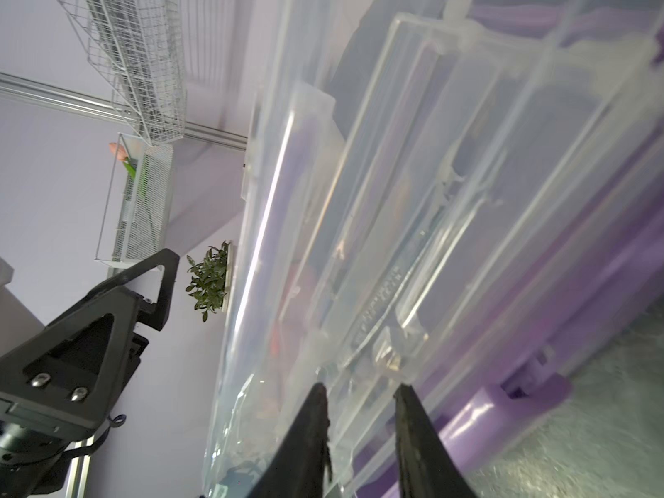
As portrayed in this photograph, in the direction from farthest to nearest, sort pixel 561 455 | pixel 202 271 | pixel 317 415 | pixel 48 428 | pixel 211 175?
pixel 211 175, pixel 202 271, pixel 48 428, pixel 561 455, pixel 317 415

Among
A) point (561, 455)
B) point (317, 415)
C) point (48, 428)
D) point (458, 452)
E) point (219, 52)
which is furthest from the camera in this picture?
point (219, 52)

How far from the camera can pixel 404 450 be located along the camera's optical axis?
77 millimetres

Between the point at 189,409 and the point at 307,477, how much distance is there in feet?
2.582

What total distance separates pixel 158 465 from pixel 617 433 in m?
0.854

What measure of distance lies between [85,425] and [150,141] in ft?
1.885

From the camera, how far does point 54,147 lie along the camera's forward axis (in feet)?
2.324

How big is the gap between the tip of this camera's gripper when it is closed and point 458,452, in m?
0.054

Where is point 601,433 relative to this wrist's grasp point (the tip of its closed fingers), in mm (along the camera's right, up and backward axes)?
(122, -35, -30)

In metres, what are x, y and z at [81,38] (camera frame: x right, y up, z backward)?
(-0.476, 0.376, -0.574)

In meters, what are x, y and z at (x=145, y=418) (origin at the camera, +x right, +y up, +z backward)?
(-0.421, -0.360, -0.684)

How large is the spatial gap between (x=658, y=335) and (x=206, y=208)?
34.36 inches

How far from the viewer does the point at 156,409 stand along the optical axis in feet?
2.270

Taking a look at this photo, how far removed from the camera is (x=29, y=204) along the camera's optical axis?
678mm

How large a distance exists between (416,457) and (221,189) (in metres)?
0.862

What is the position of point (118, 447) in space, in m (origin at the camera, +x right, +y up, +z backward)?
(-0.463, -0.406, -0.665)

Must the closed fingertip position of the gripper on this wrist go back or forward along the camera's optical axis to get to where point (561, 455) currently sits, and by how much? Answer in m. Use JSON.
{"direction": "forward", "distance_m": 0.045}

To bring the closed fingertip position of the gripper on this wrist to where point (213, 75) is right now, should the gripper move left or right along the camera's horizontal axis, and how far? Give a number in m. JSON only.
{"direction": "left", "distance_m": 0.276}

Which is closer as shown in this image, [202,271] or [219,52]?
[219,52]

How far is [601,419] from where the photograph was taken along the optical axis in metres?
0.126

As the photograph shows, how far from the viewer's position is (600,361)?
127 mm

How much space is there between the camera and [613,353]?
4.83 inches

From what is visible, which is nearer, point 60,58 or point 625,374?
point 625,374

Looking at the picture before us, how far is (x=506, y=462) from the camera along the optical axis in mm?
168

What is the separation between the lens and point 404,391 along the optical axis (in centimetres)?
9.0

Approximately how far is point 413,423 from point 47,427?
21.3 cm

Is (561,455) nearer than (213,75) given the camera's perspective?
Yes
